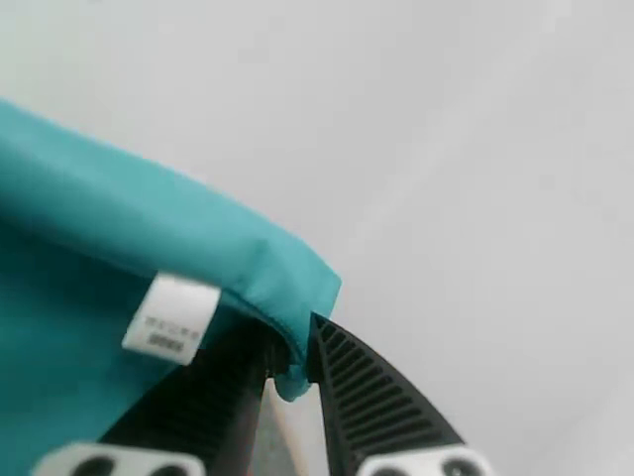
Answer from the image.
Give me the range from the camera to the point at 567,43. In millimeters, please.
about 562 millimeters
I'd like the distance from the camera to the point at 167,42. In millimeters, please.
about 480 millimeters
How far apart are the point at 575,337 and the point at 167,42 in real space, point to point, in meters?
about 0.560 meters
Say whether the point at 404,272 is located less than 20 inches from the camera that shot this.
no
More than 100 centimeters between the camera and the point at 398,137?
no
